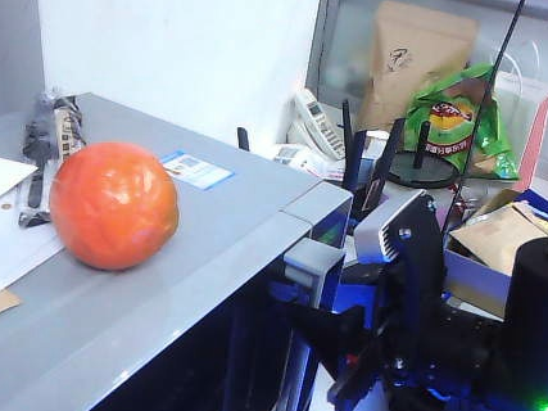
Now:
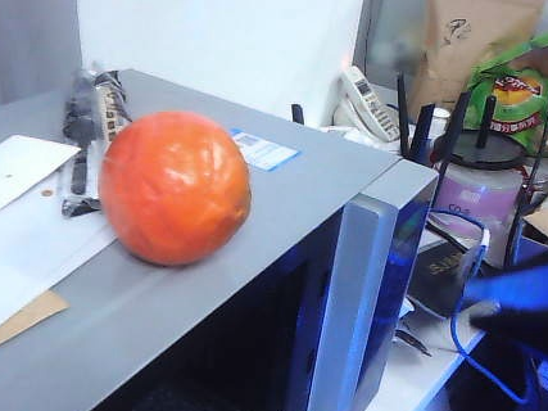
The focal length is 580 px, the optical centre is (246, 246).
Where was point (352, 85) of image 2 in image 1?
[304, 107]
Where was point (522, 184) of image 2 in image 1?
[455, 202]
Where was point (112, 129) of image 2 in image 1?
[66, 150]
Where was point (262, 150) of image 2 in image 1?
[201, 171]
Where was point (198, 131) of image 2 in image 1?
[132, 160]
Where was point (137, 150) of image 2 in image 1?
[81, 174]
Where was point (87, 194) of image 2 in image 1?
[41, 208]
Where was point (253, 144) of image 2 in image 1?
[193, 165]
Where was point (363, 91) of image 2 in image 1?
[314, 113]
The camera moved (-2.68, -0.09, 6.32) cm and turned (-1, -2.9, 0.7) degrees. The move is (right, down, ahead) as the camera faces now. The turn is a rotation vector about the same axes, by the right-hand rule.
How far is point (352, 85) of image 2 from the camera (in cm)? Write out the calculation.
In image 1: (304, 107)
Lens distortion: small
With the camera's turn undone = (304, 107) rotated by (1, 2.9, -0.7) degrees = (332, 94)
Parallax in x = 332 - 352 = -20 px
Pixels from centre = 332 - 246 = 86 px
Depth = (focal length · move right - pixels from centre · move ahead) / parallax = (580 · (-2.68) - 86 · 6.32) / (-20) = (-1554.4 - 543.52) / (-20) = -2097.92 / (-20) = 104.9 cm
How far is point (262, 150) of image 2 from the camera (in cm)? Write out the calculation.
In image 1: (201, 171)
Lens distortion: small
With the camera's turn undone = (201, 171) rotated by (1, 2.9, -0.7) degrees = (229, 161)
Parallax in x = 229 - 262 = -33 px
Pixels from centre = 229 - 246 = -17 px
Depth = (focal length · move right - pixels from centre · move ahead) / parallax = (580 · (-2.68) - (-17) · 6.32) / (-33) = (-1554.4 - (-107.44)) / (-33) = -1446.96 / (-33) = 43.8 cm
